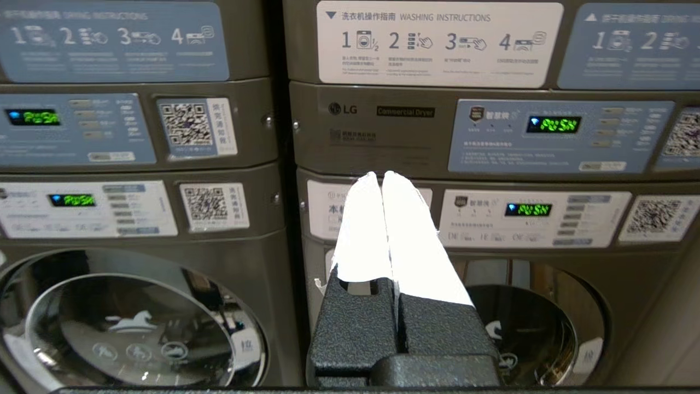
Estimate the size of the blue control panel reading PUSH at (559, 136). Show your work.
True size ≈ 28.7 cm
Opposite edges: (452, 136), (658, 137)
Size in the image = √((658 − 452)² + (137 − 136)²) = 206 px
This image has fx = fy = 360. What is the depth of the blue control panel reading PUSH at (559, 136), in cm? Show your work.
Distance from the camera = focal length × true size ÷ size in the image = 360 × 28.7 ÷ 206 = 50.2 cm
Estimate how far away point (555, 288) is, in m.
0.65
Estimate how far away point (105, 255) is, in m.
0.62
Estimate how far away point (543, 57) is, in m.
0.43
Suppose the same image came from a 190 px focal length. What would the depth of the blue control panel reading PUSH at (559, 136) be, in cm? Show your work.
Distance from the camera = focal length × true size ÷ size in the image = 190 × 28.7 ÷ 206 = 26.5 cm
